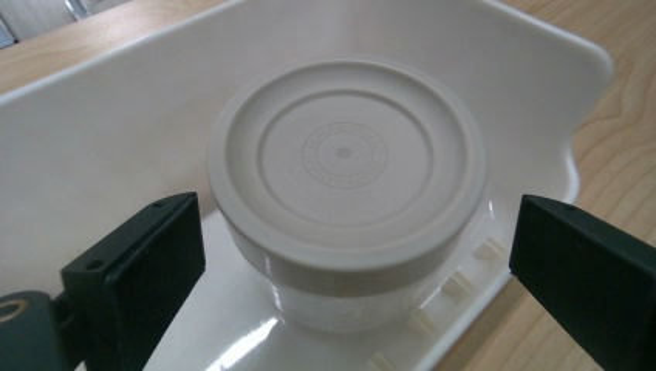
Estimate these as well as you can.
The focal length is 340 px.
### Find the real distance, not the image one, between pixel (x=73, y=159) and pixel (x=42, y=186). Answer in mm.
15

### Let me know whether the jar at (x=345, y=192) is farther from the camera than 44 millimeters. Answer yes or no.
yes

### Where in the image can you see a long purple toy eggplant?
long purple toy eggplant not found

